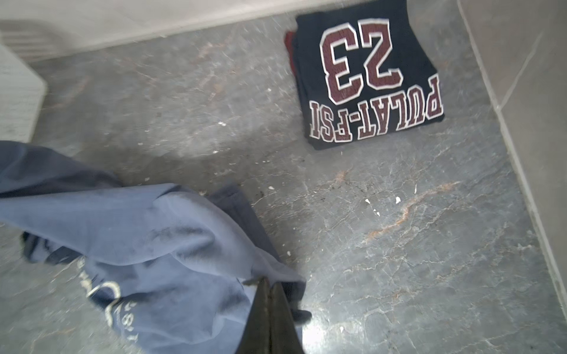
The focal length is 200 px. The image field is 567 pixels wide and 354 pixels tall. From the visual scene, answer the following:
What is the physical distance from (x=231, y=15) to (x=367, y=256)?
20.07 inches

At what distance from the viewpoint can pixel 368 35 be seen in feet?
1.050

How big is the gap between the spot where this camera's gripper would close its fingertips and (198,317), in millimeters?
251

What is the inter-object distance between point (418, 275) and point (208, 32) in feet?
1.861

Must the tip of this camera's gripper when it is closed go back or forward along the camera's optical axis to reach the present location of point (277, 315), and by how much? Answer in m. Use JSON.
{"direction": "back", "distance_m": 0.025}

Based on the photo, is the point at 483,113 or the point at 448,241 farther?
the point at 483,113

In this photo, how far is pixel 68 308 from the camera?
339mm

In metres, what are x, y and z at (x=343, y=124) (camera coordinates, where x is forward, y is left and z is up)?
(0.320, -0.114, 0.079)

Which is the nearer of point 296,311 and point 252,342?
point 252,342

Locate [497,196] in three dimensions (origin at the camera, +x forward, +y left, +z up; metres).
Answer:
(0.311, -0.353, -0.028)

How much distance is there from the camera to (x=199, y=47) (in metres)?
0.412

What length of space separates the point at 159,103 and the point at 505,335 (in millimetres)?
662

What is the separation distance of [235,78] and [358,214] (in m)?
0.327

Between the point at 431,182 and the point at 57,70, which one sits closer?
the point at 431,182

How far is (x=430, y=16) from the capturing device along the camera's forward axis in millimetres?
378

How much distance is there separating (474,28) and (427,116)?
0.732ft

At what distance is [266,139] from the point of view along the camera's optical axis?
362 mm

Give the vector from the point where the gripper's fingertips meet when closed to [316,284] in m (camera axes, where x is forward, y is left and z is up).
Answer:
(0.217, -0.070, -0.108)

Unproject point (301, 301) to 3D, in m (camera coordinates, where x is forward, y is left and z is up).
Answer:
(0.306, -0.045, -0.181)

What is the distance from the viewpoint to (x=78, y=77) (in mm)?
426

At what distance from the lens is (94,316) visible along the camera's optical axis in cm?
33.3

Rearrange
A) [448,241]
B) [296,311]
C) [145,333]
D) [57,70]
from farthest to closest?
1. [57,70]
2. [448,241]
3. [145,333]
4. [296,311]

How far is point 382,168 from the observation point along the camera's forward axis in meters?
0.334

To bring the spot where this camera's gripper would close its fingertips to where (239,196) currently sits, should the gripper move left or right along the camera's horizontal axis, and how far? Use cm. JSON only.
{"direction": "left", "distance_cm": 5.7}

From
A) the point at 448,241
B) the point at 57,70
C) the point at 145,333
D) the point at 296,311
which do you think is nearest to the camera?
the point at 296,311

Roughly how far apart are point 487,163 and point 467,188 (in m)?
0.053

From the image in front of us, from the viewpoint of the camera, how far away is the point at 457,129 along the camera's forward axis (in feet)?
1.101
